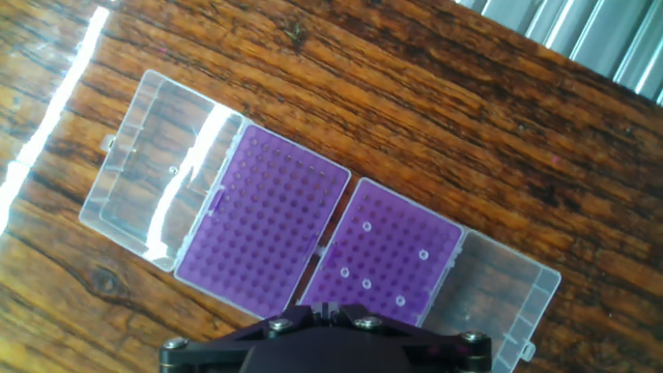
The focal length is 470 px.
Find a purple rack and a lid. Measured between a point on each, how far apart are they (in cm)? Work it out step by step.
Purple rack: at (282, 185), depth ≈ 33.0 cm
Lid: at (167, 148), depth ≈ 37.3 cm
Difference across the image ≈ 10.0 cm
Depth difference = 37.3 − 33.0 = 4.3 cm
Straight-line distance = √(difference across the image² + depth difference²) = √(10.0² + 4.3²) = 10.9 cm
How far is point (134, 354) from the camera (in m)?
0.380
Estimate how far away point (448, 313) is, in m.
0.376
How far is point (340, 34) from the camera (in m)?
0.370
